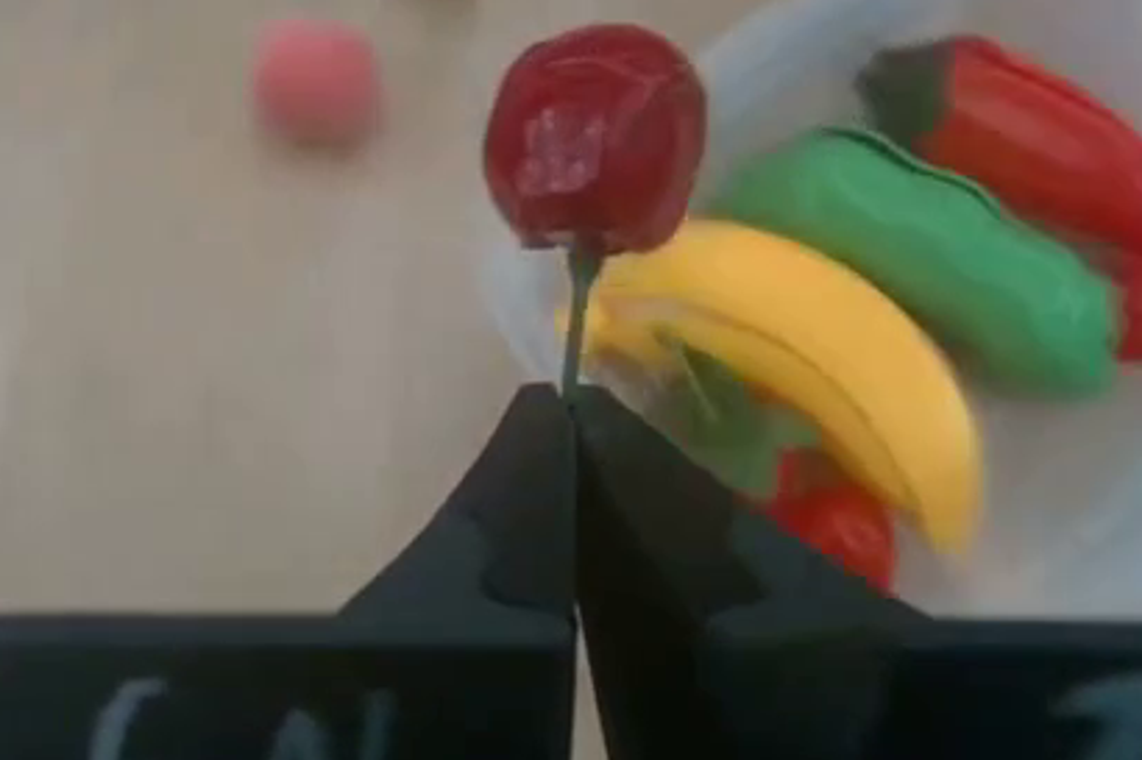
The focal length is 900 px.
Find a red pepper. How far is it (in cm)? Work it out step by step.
Location: (976, 107)
Opposite edges: (1001, 198), (1068, 85)
Size in the image = √((1068 − 1001)² + (198 − 85)²) = 131 px
Real size ≈ 3.0 cm
Distance = focal length × real size ÷ size in the image = 900 × 3.0 ÷ 131 = 20.6 cm
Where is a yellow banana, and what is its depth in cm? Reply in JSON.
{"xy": [747, 296], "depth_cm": 18.2}
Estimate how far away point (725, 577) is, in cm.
6.3
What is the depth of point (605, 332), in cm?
19.1
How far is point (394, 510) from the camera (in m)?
0.206
